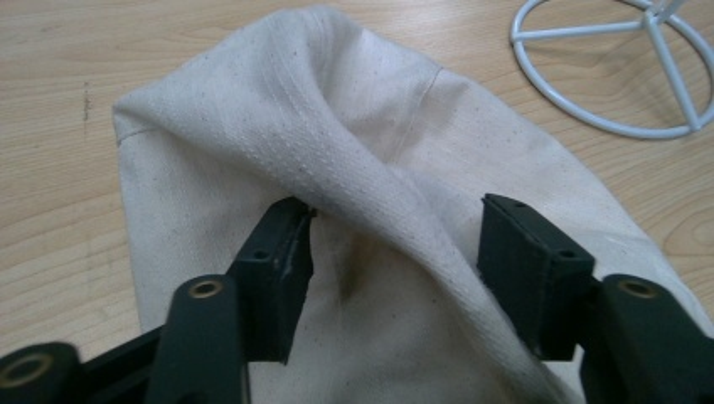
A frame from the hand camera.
(1) Which is farther away in this picture, the spot at pixel x=63, y=236 or the spot at pixel x=549, y=320?
Solution: The spot at pixel x=63, y=236
(2) How far off is the spot at pixel x=691, y=143 from whoever took this picture? A rough figure will do.
Solution: 212 millimeters
(3) distance camera the spot at pixel x=179, y=42
A rough figure will do.
Solution: 224 millimeters
(4) Is it more than 200 millimeters from the camera to the spot at pixel x=83, y=312? (yes/no)
Solution: No
(5) How much distance separates the camera from the spot at pixel x=81, y=192? A rough figure will do.
Solution: 177 millimeters
(6) Let me know the depth of the spot at pixel x=27, y=83. A rough figure will do.
Solution: 205 millimeters
